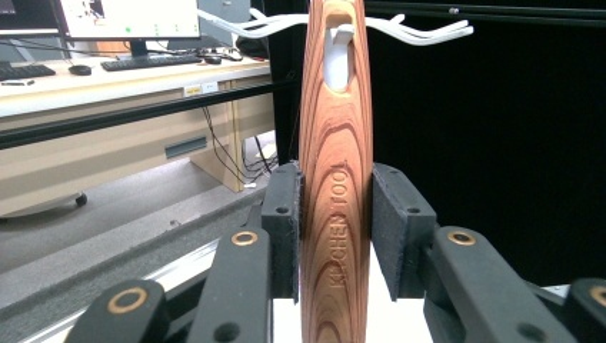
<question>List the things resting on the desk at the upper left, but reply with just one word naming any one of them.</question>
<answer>Keyboard</answer>
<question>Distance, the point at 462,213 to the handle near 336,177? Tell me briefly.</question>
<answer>1.30 meters</answer>
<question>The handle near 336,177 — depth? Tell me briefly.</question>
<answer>The handle near 336,177 sits about 0.10 meters away.</answer>
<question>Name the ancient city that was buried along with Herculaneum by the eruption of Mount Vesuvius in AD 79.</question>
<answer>Pompeii</answer>
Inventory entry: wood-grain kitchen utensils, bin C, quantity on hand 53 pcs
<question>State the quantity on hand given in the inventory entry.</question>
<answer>53 pcs</answer>
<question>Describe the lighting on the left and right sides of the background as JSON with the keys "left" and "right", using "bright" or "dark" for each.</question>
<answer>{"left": "bright", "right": "dark"}</answer>
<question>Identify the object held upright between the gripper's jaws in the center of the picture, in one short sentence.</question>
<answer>It is the wood-grained handle of a kitchen tool.</answer>
